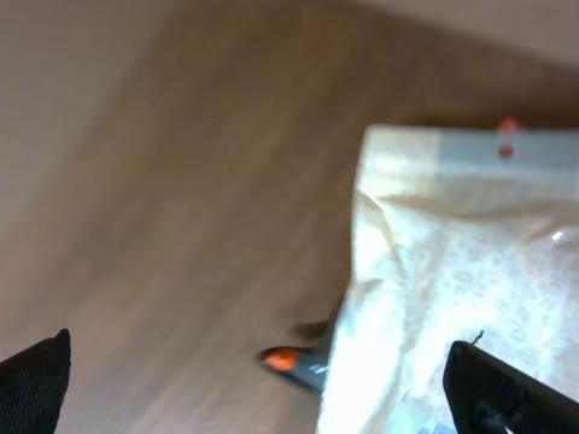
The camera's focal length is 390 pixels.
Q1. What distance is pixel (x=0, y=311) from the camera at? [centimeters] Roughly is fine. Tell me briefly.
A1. From where the picture was taken, pixel (x=0, y=311) is about 38cm away.

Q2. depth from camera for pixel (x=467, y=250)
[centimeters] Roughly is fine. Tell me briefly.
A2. Pixel (x=467, y=250) lies at roughly 21cm from the camera.

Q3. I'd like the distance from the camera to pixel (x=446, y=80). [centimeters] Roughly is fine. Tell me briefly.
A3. Measured from the camera, pixel (x=446, y=80) is 31cm away.

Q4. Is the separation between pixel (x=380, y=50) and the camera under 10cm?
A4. no

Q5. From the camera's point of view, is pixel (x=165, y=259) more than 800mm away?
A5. no

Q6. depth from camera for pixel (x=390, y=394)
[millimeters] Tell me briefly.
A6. The depth of pixel (x=390, y=394) is 210mm.

